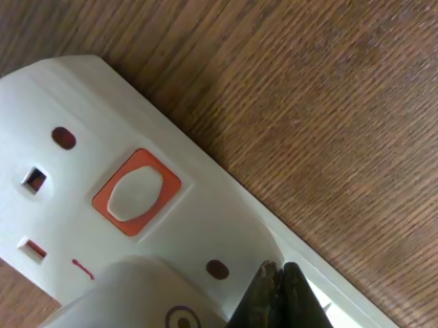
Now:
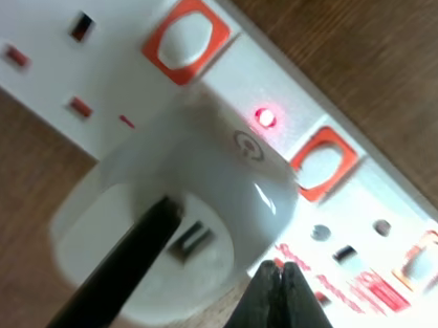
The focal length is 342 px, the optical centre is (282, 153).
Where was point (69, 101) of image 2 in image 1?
[24, 243]
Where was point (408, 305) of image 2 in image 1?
out of view
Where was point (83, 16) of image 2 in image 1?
[35, 170]
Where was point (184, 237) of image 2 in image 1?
out of view
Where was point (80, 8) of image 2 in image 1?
[32, 164]
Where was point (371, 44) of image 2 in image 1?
[336, 179]
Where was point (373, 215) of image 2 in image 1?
out of view
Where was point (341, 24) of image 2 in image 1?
[304, 160]
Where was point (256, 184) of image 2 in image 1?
out of view
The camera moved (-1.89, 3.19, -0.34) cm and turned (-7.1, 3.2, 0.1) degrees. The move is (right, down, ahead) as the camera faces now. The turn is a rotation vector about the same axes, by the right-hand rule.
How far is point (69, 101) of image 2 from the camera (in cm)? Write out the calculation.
Same point in image 1: (24, 243)
Lens distortion: small
Corrected for the turn = (24, 243) rotated by (7.1, -3.2, -0.1) degrees = (0, 202)
Disparity in y = 202 - 101 = 101 px
Pixels from centre = 202 - 153 = 49 px
Depth = (focal length * move down - pixels from centre * move ahead) / disparity = (342 * 3.19 - 49 * (-0.34)) / 101 = (1090.98 - (-16.66)) / 101 = 1107.64 / 101 = 11.0 cm
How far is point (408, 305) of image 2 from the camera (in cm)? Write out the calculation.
Same point in image 1: out of view, so can't triangulate
Depth ~ 13.2 cm
